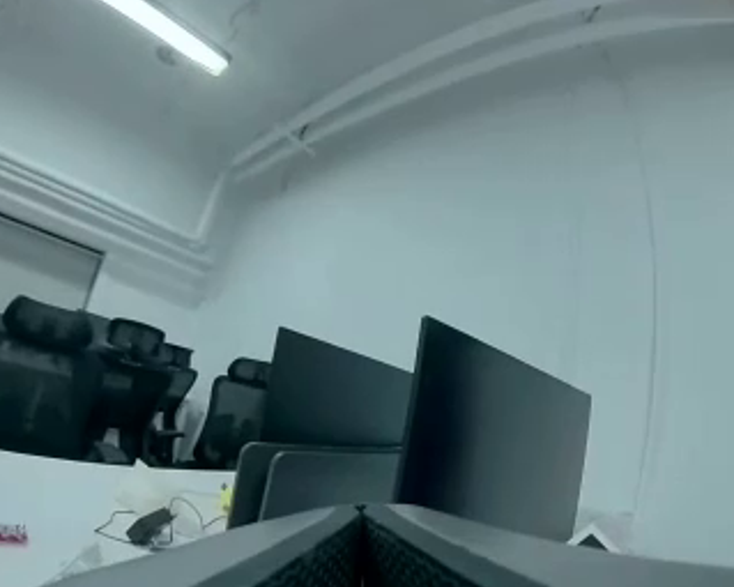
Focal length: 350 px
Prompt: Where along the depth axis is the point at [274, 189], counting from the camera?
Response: About 3.31 m

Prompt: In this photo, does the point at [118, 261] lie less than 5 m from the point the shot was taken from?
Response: Yes

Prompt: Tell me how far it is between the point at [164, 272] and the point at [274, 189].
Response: About 1.38 m

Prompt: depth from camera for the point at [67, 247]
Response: About 2.61 m

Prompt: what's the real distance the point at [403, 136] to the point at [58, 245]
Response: About 3.08 m

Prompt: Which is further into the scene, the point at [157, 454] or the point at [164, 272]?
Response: The point at [164, 272]

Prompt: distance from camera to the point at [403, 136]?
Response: About 2.34 m

